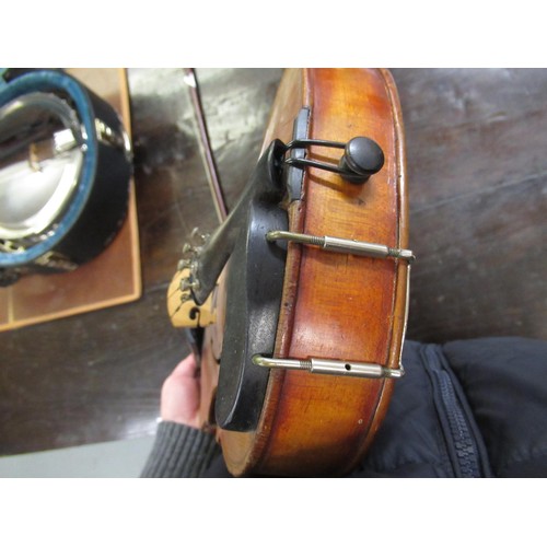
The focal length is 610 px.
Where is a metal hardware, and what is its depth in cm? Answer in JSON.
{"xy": [332, 367], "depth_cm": 18.2}
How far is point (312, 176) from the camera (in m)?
0.188
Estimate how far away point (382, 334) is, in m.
0.190
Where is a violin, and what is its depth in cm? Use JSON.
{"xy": [305, 282], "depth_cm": 18.4}
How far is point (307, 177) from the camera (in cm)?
18.7
